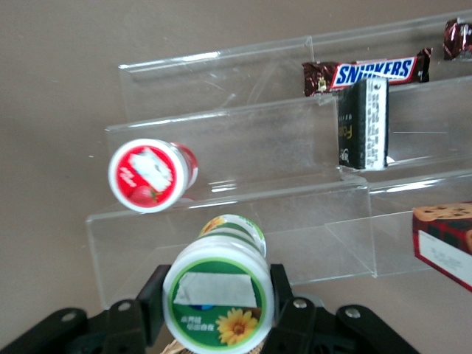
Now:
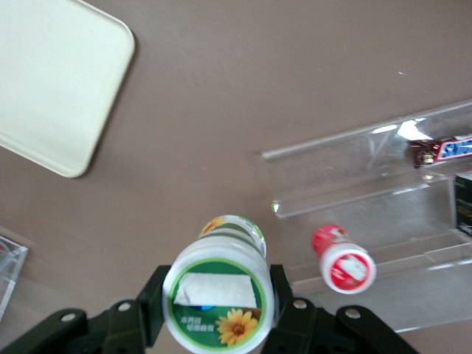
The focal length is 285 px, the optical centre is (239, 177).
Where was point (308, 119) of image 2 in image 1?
[186, 29]
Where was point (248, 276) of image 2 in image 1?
moved
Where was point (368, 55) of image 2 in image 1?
out of view
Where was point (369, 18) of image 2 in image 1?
out of view
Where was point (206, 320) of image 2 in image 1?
moved
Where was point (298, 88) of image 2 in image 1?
out of view
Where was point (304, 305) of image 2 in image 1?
on the gripper
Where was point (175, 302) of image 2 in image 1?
moved
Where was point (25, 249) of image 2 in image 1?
out of view
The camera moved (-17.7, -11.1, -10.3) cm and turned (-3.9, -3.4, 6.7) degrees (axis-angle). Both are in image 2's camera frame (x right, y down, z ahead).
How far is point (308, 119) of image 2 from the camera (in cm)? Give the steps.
In image 1: (186, 29)
Lens distortion: small
With the camera's turn undone = (186, 29) rotated by (3.9, 3.4, -6.7) degrees = (183, 12)
Parallax in x = 183 - 308 = -125 px
Pixels from centre = 183 - 239 = -56 px
Depth = (focal length · move right - pixels from centre · move ahead) / parallax = (285 · (-17.7) - (-56) · (-10.3)) / (-125) = (-5044.5 - 576.8) / (-125) = -5621.3 / (-125) = 45.0 cm
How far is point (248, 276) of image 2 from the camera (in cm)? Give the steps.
In image 1: it moved, so can't triangulate
Depth ≈ 12.9 cm
